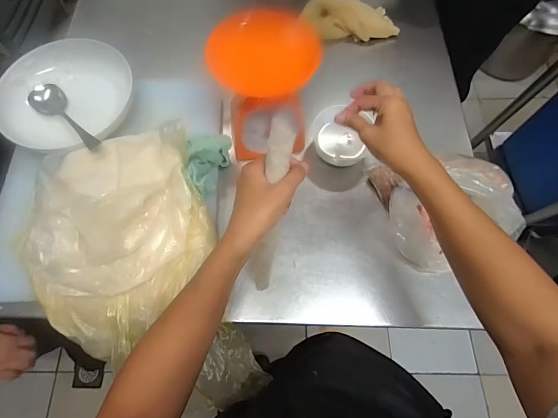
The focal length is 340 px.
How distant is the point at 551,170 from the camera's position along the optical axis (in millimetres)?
1136

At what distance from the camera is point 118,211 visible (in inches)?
17.65

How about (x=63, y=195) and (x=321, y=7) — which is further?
(x=321, y=7)

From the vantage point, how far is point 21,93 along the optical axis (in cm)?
53.4

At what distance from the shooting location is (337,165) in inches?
23.21

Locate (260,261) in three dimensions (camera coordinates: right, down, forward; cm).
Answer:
(-2.9, 7.9, 51.4)

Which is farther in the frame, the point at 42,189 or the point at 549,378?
the point at 42,189

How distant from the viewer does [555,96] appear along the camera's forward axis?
1.090 meters

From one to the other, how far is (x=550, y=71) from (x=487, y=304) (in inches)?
44.83

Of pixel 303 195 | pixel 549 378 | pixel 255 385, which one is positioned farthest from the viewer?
pixel 303 195

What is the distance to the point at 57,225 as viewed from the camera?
435 millimetres

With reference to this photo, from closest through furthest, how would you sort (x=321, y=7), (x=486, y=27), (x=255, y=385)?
(x=255, y=385)
(x=321, y=7)
(x=486, y=27)

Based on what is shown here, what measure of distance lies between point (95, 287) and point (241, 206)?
24.3cm

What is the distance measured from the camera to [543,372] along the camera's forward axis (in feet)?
0.996

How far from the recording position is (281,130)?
1.105ft

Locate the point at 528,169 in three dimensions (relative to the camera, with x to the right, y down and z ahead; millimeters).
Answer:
(869, -141, 1228)

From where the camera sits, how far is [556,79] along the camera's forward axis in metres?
1.074

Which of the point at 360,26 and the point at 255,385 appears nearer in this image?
the point at 255,385

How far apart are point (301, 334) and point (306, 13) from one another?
60.7 cm

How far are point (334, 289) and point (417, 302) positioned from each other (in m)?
0.124

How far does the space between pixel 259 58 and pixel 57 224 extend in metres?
0.350

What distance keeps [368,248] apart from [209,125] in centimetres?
33.8

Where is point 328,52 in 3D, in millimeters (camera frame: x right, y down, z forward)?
(101, -326, 690)
